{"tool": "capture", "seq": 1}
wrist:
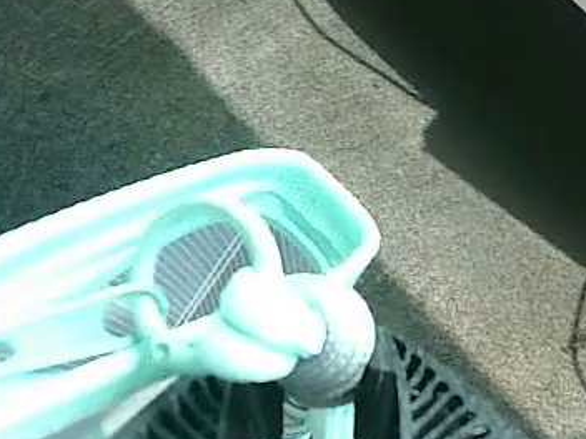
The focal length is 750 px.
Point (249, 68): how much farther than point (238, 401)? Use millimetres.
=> About 257 mm
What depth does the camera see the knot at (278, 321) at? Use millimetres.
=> About 109 mm
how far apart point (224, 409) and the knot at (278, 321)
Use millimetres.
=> About 15 mm
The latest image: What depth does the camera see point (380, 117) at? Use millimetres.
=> About 364 mm
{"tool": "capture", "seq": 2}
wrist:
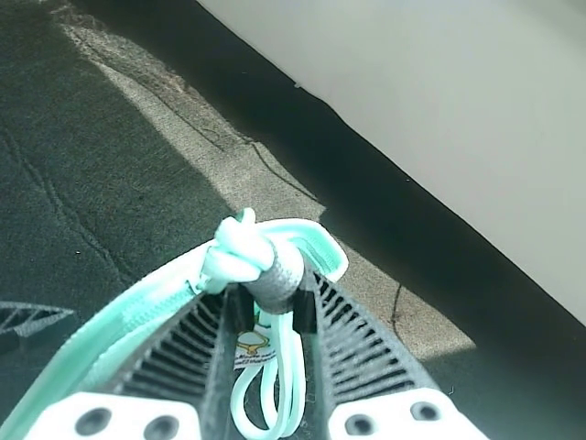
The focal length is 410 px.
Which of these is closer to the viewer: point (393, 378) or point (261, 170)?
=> Point (393, 378)
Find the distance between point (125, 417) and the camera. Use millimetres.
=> About 71 mm
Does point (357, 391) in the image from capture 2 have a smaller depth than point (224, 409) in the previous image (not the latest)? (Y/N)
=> Y
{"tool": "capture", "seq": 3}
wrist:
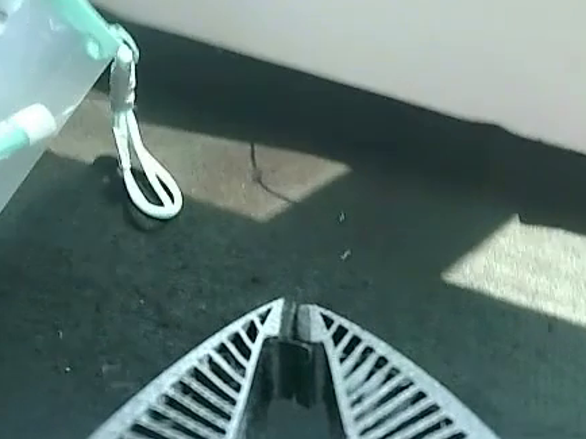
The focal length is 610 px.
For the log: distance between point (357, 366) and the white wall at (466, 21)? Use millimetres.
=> About 458 mm
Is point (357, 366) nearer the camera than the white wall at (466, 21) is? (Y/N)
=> Y
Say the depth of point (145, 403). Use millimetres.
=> About 97 mm
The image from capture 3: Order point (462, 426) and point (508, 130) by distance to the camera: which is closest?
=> Point (462, 426)
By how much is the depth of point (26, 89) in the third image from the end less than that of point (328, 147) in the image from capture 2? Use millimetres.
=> 112 mm
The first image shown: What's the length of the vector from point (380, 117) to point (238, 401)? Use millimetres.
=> About 269 mm
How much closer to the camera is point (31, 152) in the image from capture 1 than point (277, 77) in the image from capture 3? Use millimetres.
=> 181 mm
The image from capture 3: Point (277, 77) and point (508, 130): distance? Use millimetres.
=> About 203 mm
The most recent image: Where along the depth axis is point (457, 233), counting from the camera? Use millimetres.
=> About 440 mm
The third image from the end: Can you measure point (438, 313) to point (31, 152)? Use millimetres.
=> About 193 mm
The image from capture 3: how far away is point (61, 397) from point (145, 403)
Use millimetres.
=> About 293 mm
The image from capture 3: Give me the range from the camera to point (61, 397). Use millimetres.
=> About 359 mm
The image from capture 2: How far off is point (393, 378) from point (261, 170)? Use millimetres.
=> About 364 mm
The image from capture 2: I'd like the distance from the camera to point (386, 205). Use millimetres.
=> About 445 mm
